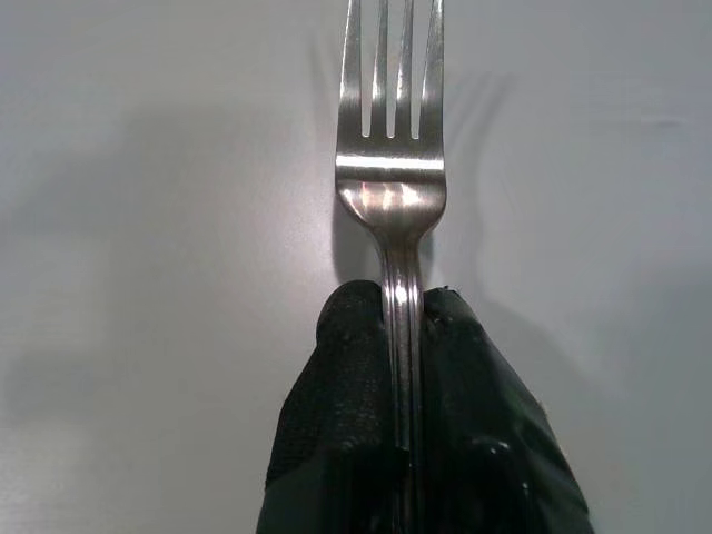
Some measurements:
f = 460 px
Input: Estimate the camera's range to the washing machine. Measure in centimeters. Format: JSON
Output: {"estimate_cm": null}
Input: what is distance of pixel (x=140, y=216) to the camera
Measure in centimeters. Format: JSON
Output: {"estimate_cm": 12.0}
Input: I'd like to know the distance between the fork at (x=393, y=168) and pixel (x=216, y=219). Measure in centimeters. Format: JSON
Output: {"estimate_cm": 5.1}
